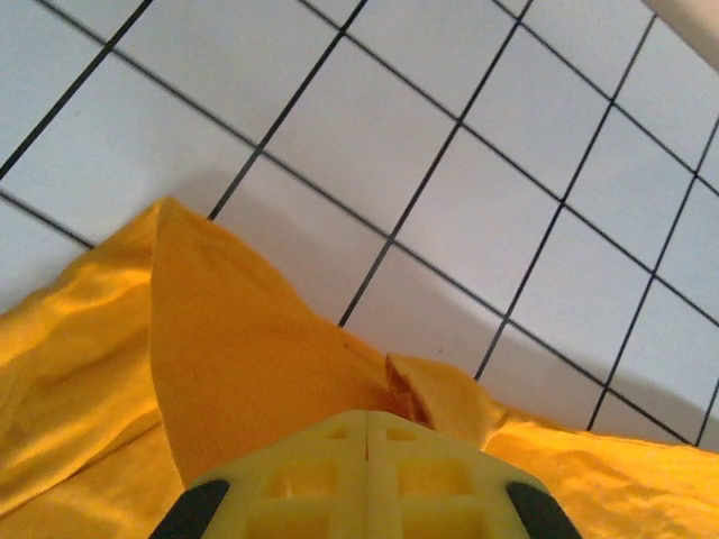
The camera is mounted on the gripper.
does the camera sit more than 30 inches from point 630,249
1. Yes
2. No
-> 2
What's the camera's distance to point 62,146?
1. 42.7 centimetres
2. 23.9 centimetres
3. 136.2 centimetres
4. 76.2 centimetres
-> 2
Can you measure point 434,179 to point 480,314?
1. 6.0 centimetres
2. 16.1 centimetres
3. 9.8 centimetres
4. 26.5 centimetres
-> 3
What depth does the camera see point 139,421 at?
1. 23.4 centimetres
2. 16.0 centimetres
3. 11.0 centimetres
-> 1
